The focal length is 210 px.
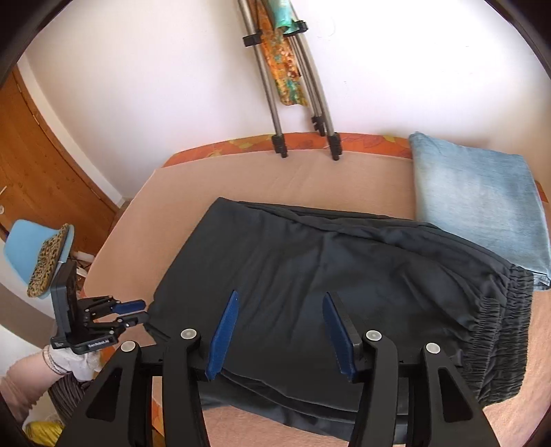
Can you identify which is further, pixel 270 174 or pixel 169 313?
pixel 270 174

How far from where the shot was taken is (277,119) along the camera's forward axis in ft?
1.203

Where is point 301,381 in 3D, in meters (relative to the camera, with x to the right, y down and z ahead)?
(0.024, 0.142, 0.175)

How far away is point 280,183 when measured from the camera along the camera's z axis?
0.388 m

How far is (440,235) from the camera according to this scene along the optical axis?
0.171 m

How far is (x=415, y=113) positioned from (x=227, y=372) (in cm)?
54.2

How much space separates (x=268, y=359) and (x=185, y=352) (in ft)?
0.551

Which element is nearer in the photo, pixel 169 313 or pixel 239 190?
pixel 169 313

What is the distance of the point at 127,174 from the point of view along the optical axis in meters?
1.109

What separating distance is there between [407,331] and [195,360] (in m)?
0.191

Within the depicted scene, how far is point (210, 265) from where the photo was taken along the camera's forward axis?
310mm

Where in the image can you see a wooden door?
[44,165]

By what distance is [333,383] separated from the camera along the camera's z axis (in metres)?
0.163

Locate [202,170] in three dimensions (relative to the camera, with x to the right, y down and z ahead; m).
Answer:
(-0.198, -0.177, 0.515)

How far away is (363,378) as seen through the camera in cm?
6.1

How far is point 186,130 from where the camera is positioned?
60.6 cm

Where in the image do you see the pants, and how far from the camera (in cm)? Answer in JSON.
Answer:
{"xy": [338, 275], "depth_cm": 23.0}

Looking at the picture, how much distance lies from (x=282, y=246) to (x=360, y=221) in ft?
0.348
